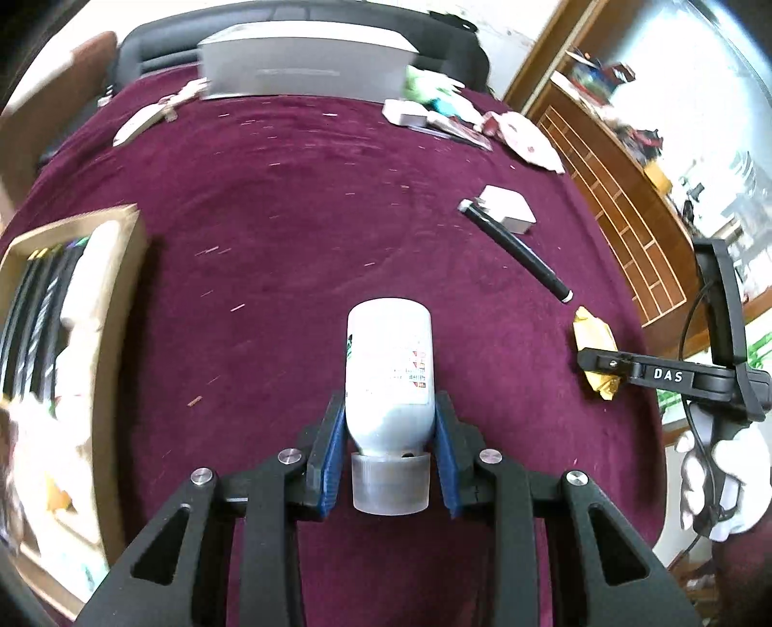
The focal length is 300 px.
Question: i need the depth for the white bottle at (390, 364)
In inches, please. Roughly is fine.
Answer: 4 in.

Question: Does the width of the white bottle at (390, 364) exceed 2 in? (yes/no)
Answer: No.

